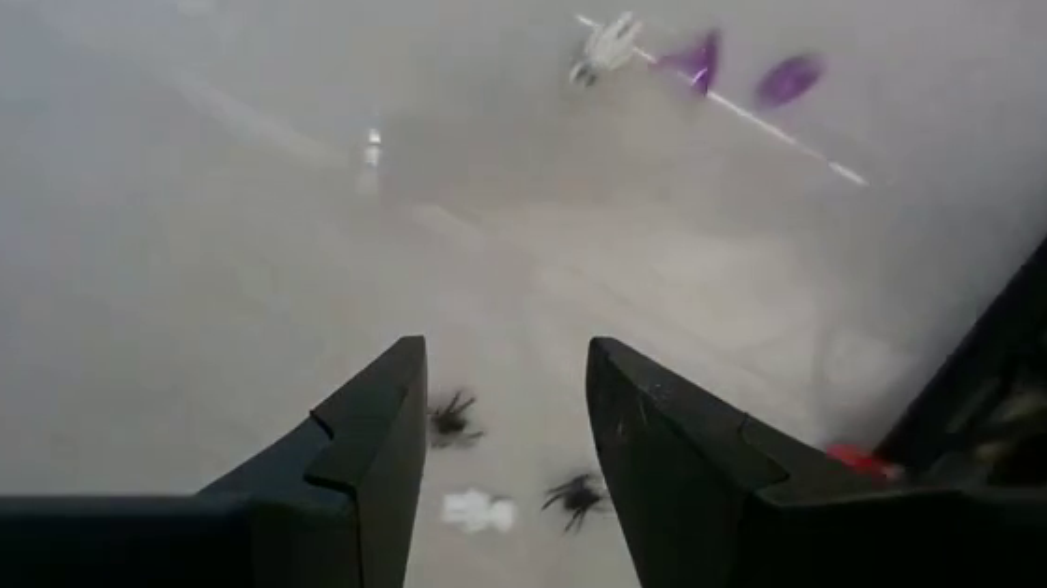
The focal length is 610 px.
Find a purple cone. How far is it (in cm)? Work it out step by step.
Pixel: (794, 75)
Edge pixels: (757, 99), (822, 60)
Span in pixels = sqrt((822 - 757)^2 + (99 - 60)^2) = 76 px
Actual span: about 2.8 cm
Depth = focal length * actual span / span in pixels = 610 * 2.8 / 76 = 22.5 cm
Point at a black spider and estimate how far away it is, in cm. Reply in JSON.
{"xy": [577, 495], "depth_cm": 29.1}
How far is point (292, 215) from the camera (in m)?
0.26
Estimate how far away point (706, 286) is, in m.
0.26
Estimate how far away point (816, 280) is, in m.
0.26
